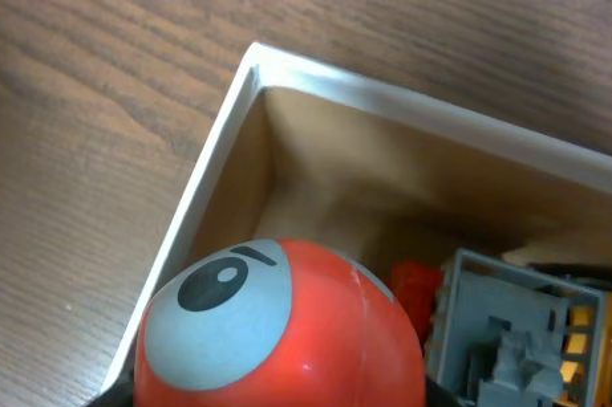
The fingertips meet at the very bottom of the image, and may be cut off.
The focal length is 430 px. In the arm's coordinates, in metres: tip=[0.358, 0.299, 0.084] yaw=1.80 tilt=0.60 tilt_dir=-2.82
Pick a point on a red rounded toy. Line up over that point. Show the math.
Red rounded toy: at (279, 378)
Spot straight below the gripper: (276, 394)
Gap right in the picture ≈ 0.003 m
Gap up in the picture ≈ 0.009 m
Picture right, in the arm's axes = (cos(yaw), sin(yaw)) = (cos(1.80), sin(1.80)) = (-0.227, 0.974)
Picture up, in the arm's axes = (-sin(yaw), cos(yaw)) = (-0.974, -0.227)
Move = gap right × picture right + gap up × picture up = 0.003 × (-0.227, 0.974) + 0.009 × (-0.974, -0.227) = (-0.009, 0.001) m
New position = tip + move = (0.358, 0.299) + (-0.009, 0.001) = (0.349, 0.300) m
Distance to move = √((-0.009)² + 0.001²) = 0.009 m
Already lined up (within 0.02 m)? 0.009 < 0.02, so yes
